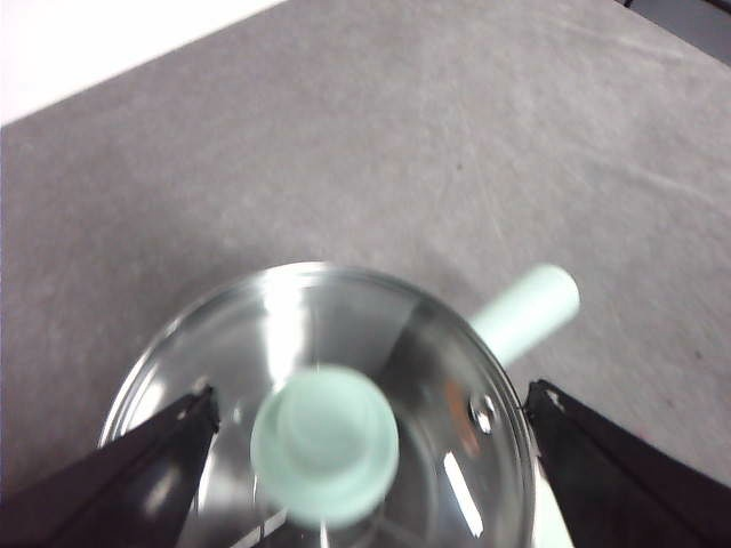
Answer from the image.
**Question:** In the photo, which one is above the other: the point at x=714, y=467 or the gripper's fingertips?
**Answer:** In the photo, the gripper's fingertips are above the point at x=714, y=467.

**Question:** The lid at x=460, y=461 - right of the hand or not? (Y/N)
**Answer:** Y

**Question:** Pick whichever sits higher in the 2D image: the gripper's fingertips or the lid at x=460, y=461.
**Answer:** The gripper's fingertips are higher in the 2D image.

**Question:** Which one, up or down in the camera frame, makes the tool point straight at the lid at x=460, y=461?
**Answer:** Down, toward the lid at x=460, y=461.

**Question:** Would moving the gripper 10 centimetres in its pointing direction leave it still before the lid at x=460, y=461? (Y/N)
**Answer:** N

